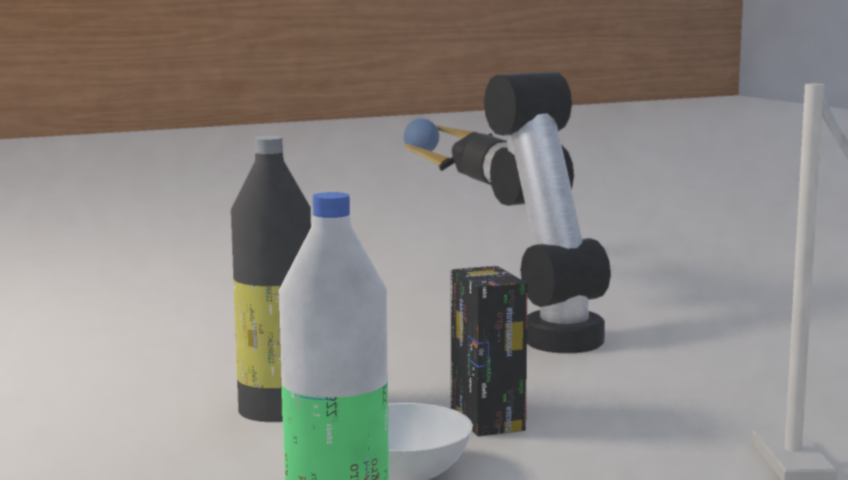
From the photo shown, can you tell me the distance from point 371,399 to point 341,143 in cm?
269.1

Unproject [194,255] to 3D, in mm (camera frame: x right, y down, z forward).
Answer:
(-404, 27, 2233)

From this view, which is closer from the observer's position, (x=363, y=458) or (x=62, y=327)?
(x=363, y=458)

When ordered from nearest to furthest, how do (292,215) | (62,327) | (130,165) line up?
1. (292,215)
2. (62,327)
3. (130,165)

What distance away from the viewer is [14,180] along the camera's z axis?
3.053 meters

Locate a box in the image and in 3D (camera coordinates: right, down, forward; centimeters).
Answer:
(489, 348), at (6.9, 11.5, 133.9)

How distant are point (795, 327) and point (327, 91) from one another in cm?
313.4

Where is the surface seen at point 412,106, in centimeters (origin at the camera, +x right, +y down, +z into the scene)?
(-4.0, -46.3, 439.7)

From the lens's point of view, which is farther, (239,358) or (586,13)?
(586,13)

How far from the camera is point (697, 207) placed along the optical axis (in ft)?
8.725

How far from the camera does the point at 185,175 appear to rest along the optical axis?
10.218 feet

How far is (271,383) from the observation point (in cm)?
139.3

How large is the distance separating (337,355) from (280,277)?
0.379m

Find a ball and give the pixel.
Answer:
(422, 134)

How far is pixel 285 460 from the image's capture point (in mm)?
1054

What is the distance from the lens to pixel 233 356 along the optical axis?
164.5 cm

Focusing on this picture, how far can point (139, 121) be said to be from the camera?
156.90 inches

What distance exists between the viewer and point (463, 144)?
6.137 feet

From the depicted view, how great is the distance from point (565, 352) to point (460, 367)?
11.49 inches
